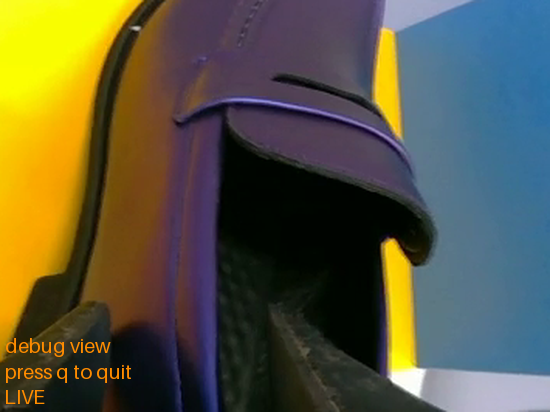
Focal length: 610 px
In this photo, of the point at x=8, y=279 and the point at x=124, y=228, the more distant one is the point at x=8, y=279.
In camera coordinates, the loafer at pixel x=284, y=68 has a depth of 7.4 in.
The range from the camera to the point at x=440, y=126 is 13.7 in.
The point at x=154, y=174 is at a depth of 6.4 in.
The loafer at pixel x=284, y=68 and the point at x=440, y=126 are 7.2 in apart.
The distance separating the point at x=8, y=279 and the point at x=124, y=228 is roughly 2.2 in.
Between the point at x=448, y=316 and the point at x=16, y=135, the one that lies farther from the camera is the point at x=448, y=316.
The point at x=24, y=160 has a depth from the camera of 7.8 in.
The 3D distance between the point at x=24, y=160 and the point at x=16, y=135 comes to 0.3 in.
